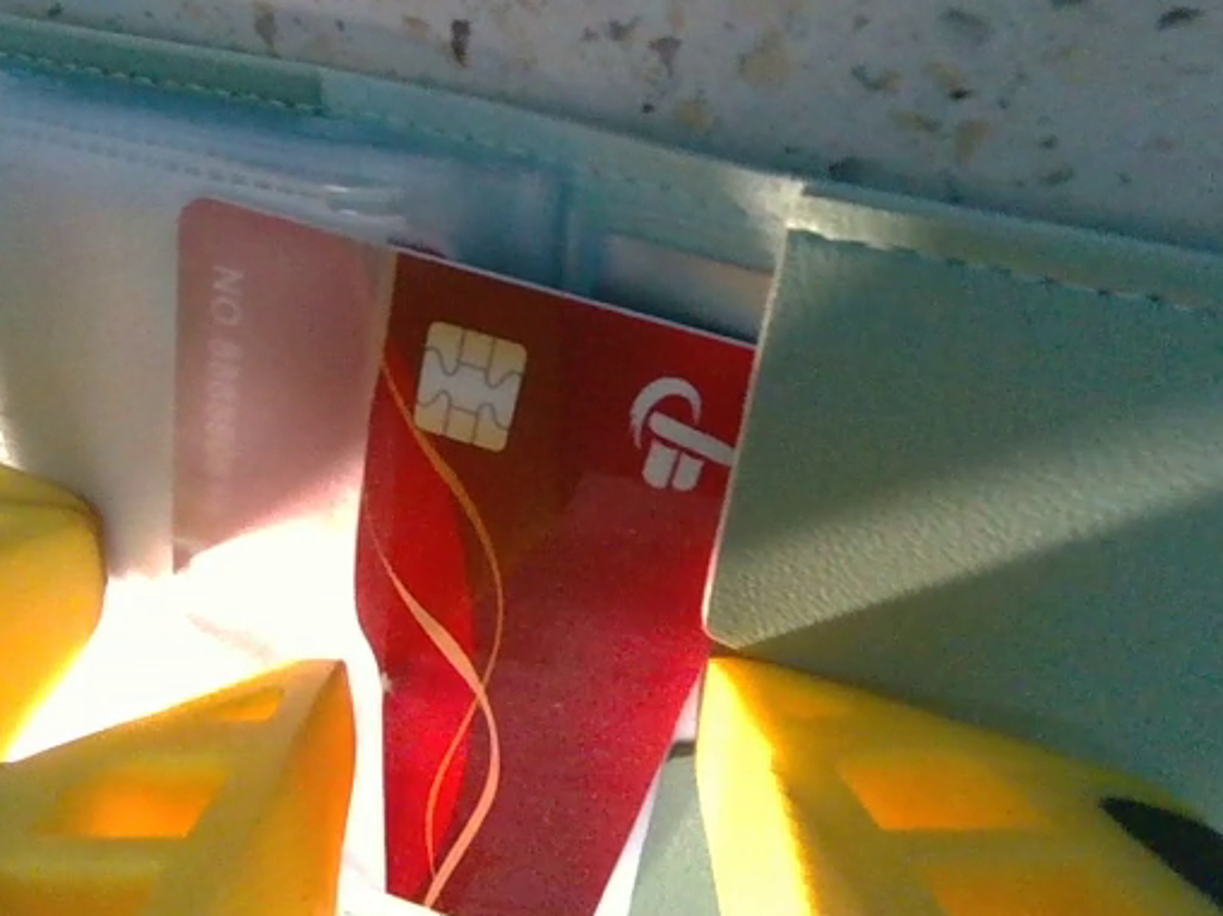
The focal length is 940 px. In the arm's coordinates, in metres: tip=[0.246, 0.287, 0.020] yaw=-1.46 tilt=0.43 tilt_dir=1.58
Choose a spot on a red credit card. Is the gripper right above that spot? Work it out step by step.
Red credit card: pixel (551, 431)
Where the gripper would land: (524, 704)
Error right in the picture ≈ 0.002 m
Error up in the picture ≈ 0.031 m
Picture right, in the arm's axes = (cos(yaw), sin(yaw)) = (cos(-1.46), sin(-1.46)) = (0.111, -0.994)
Picture up, in the arm's axes = (-sin(yaw), cos(yaw)) = (0.994, 0.111)
Move = error right × picture right + error up × picture up = 0.002 × (0.111, -0.994) + 0.031 × (0.994, 0.111) = (0.031, 0.001) m
New position = tip + move = (0.246, 0.287) + (0.031, 0.001) = (0.277, 0.288) m
Distance to move = √(0.031² + 0.001²) = 0.031 m
Lined up (within 0.02 m)? 0.031 ≥ 0.02, so no
